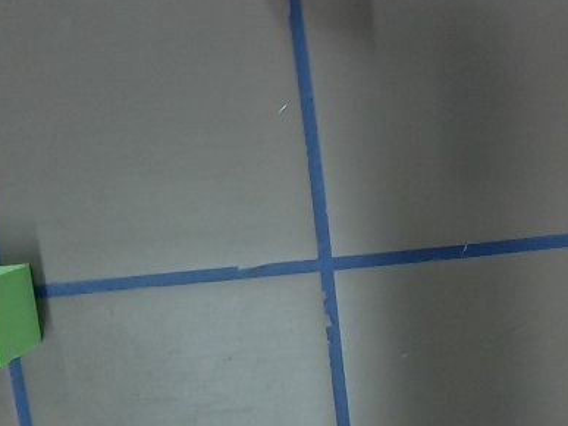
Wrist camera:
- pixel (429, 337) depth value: 48.6 cm
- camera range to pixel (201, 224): 49.6 cm
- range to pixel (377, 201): 48.2 cm
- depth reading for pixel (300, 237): 48.9 cm
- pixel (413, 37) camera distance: 47.0 cm
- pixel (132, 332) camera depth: 50.8 cm
